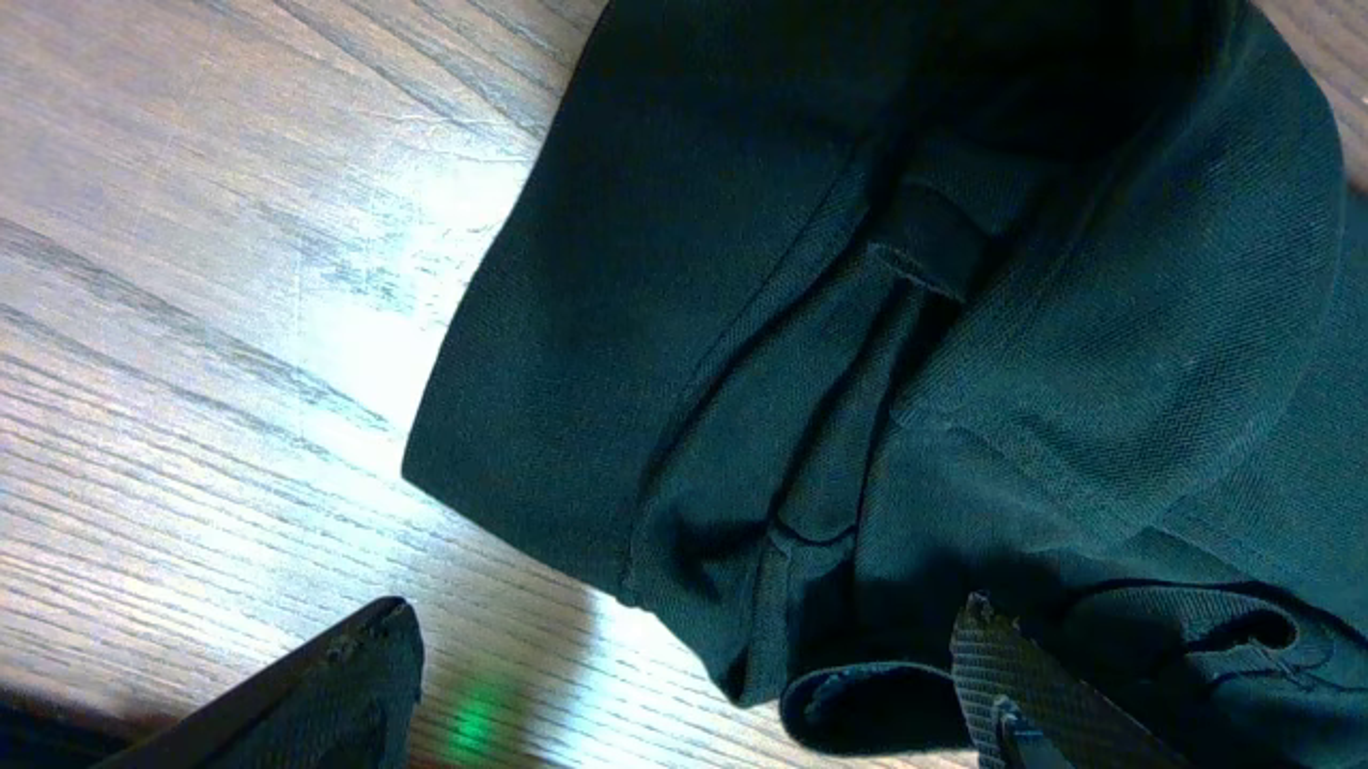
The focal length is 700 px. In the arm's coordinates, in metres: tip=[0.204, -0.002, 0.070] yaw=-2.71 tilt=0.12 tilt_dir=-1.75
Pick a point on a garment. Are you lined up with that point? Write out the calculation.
Garment: at (905, 344)
Spot straight below the gripper: (664, 420)
Offset right in the picture ≈ 0.051 m
Offset up in the picture ≈ 0.022 m
Picture right, in the arm's axes = (cos(yaw), sin(yaw)) = (cos(-2.71), sin(-2.71)) = (-0.908, -0.418)
Picture up, in the arm's axes = (-sin(yaw), cos(yaw)) = (0.418, -0.908)
Move = offset right × picture right + offset up × picture up = 0.051 × (-0.908, -0.418) + 0.022 × (0.418, -0.908) = (-0.037, -0.041) m
Target = tip + move = (0.204, -0.002) + (-0.037, -0.041) = (0.167, -0.043) m
Length of the move = √((-0.037)² + (-0.041)²) = 0.055 m
Lined up (within 0.02 m)? 0.055 ≥ 0.02, so no
